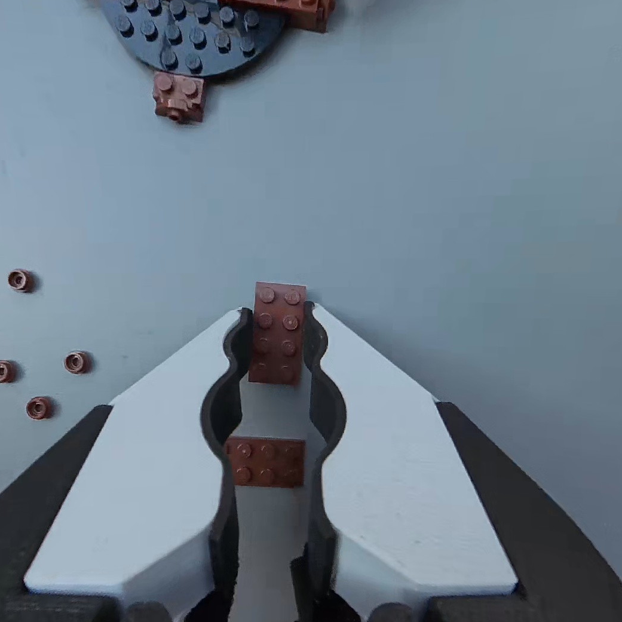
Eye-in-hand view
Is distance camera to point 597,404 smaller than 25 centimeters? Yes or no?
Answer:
yes
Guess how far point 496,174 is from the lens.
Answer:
approx. 16.9 centimeters
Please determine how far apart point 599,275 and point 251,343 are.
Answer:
approx. 11.8 centimeters
